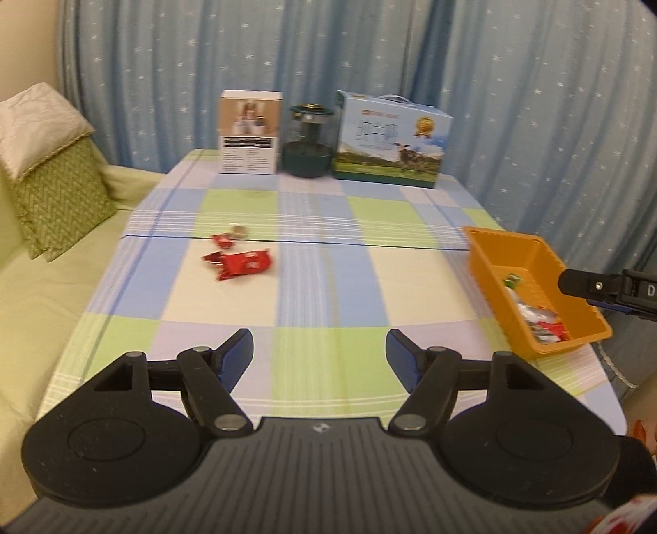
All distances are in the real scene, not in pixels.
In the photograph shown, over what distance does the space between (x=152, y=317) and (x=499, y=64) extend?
1.052 metres

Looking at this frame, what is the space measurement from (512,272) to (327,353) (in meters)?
0.410

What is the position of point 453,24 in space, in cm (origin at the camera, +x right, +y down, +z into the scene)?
(37.3, -65.7, 60.9)

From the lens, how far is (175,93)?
3.007 ft

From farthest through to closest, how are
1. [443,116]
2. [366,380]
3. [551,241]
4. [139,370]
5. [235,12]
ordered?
[551,241], [235,12], [443,116], [366,380], [139,370]

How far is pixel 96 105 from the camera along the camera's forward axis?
0.970 m

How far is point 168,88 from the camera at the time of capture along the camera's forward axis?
0.948 m

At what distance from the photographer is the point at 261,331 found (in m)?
0.356

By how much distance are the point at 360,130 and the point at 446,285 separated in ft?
1.320

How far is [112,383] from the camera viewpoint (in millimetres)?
71

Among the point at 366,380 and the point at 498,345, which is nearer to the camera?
the point at 366,380

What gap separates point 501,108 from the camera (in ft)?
2.452

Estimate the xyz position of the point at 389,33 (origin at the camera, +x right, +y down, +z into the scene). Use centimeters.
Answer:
(18.4, -61.0, 64.7)

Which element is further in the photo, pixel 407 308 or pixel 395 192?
pixel 395 192

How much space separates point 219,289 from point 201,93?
2.866 ft

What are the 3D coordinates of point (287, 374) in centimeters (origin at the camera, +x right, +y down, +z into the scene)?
(-3.6, 12.4, 31.5)

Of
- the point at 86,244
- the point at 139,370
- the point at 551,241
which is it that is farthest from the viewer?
the point at 551,241

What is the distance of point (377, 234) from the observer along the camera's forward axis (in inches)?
21.74

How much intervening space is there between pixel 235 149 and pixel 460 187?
632 mm

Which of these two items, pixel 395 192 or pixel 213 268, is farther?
pixel 395 192

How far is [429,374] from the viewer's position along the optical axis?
8.1 centimetres

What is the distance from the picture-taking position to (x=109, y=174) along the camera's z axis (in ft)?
3.397

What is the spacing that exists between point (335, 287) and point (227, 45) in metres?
0.897
